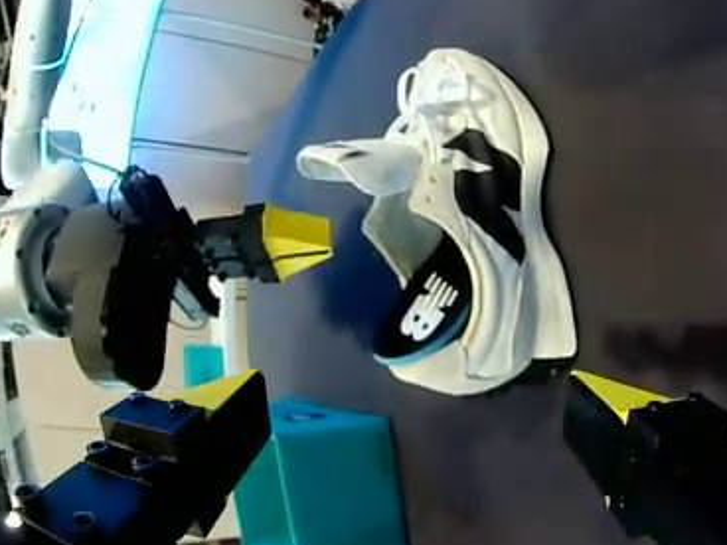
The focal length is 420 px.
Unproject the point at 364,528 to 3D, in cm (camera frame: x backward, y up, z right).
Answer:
(-41.8, -29.7, -0.8)

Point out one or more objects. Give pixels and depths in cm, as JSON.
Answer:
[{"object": "sneaker", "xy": [481, 233], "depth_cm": 24.9}]

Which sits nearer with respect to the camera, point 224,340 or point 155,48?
point 224,340

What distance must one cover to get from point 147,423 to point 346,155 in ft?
0.692

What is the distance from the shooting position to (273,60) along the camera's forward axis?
8.111 feet

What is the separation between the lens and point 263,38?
2442mm

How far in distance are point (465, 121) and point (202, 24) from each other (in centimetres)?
271.8

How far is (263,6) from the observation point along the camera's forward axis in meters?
2.463

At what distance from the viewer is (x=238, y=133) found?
230.8cm

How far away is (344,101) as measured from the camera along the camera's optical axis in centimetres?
60.7

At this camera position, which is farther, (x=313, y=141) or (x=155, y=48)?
(x=155, y=48)

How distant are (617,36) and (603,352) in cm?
22.6

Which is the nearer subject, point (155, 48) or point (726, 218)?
point (726, 218)

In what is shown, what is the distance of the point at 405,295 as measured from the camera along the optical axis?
29.0 centimetres

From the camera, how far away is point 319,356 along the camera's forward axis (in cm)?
66.1

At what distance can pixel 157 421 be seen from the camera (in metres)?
0.075

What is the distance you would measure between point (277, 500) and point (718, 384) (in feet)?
2.480

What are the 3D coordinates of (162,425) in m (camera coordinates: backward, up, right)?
(-0.073, -0.031, -0.041)
